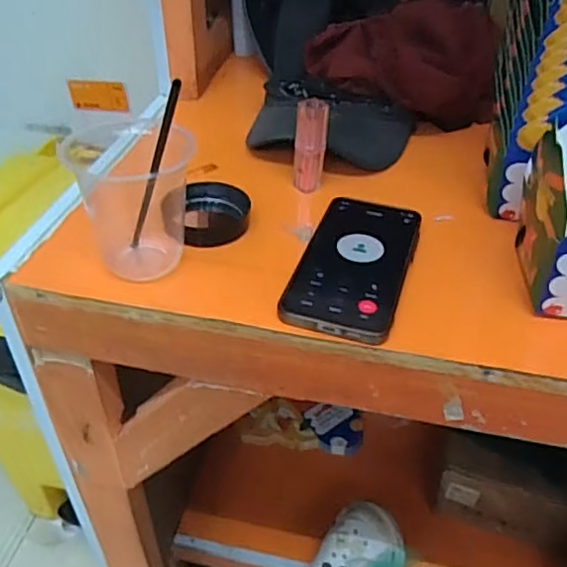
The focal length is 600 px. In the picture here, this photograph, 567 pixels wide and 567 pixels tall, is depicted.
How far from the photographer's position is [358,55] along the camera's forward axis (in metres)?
0.623

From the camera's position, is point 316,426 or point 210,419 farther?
point 316,426

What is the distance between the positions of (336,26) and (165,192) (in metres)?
0.321

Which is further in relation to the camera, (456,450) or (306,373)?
(456,450)

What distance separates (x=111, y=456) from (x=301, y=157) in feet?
1.082

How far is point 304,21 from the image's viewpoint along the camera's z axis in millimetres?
694

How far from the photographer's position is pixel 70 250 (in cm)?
47.0

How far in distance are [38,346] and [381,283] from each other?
27.6 cm

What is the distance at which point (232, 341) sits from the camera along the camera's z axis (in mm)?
425

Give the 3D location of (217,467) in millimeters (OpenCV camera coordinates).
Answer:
(-123, 344, 1120)

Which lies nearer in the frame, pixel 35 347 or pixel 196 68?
pixel 35 347

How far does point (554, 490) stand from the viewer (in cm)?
92.5

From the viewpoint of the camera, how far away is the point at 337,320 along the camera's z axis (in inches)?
16.19

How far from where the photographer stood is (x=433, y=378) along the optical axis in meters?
0.411

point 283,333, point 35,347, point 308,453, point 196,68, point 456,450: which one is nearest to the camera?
point 283,333

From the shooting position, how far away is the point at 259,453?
1.121 m

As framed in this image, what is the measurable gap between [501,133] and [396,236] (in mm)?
120

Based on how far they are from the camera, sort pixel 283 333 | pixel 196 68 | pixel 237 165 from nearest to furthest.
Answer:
pixel 283 333
pixel 237 165
pixel 196 68

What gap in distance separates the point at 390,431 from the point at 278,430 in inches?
8.24

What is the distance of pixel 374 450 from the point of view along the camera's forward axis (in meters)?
1.072

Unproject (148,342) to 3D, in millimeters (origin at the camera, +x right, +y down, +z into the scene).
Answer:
(-103, 45, 456)

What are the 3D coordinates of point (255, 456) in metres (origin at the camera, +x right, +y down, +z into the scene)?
(-0.053, 0.324, 1.121)

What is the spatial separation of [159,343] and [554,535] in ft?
2.536
